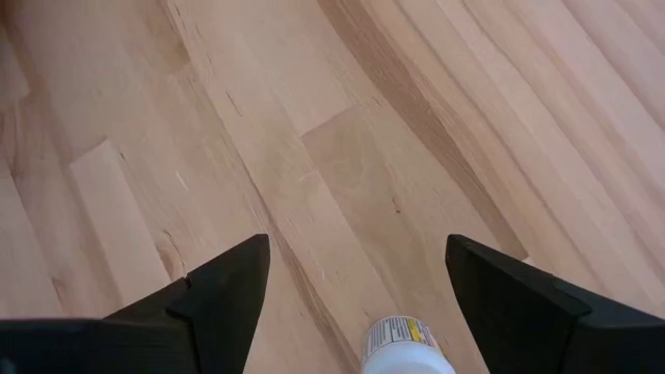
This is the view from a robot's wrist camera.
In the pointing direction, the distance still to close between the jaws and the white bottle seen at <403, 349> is 1.2 inches.
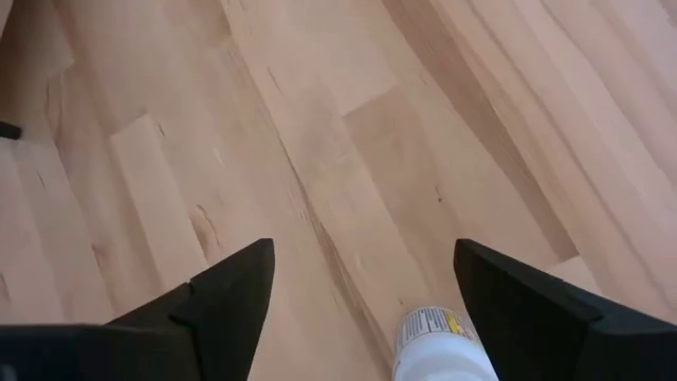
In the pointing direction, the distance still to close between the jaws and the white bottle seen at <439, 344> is 1.2 inches.
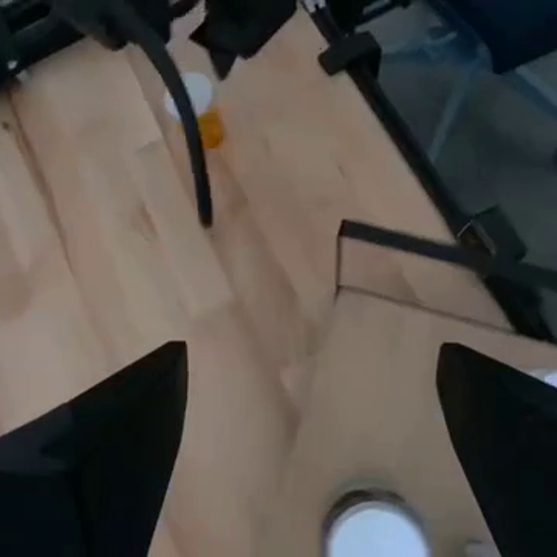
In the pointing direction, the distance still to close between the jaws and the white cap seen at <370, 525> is 4.0 inches.
